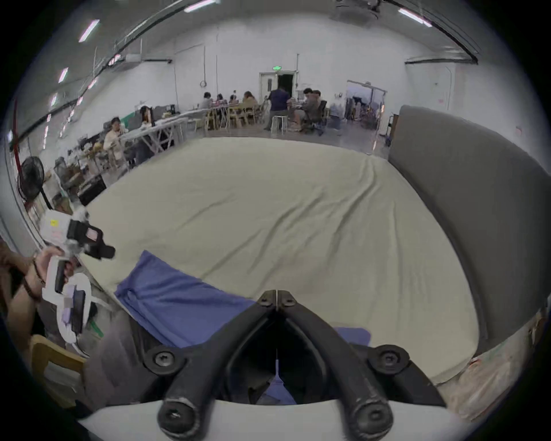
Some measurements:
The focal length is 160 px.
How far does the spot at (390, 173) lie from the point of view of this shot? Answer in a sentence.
Measured from the camera, the spot at (390, 173) is 88 centimeters away.
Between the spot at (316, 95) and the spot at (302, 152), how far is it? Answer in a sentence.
distance from the spot at (302, 152) to the spot at (316, 95) is roughly 362 centimeters
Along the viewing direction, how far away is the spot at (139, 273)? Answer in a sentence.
As far as I can tell, the spot at (139, 273) is 32 centimeters from the camera.
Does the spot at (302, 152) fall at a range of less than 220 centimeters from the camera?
yes
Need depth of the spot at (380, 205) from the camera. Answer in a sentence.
The camera is separated from the spot at (380, 205) by 59 centimeters.
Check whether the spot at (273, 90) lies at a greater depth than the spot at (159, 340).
yes
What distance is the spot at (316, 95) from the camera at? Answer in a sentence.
Seen from the camera, the spot at (316, 95) lies at a depth of 328 centimeters.
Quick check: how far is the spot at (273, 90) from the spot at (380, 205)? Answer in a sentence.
Taking depth into account, the spot at (273, 90) and the spot at (380, 205) are 402 centimeters apart.
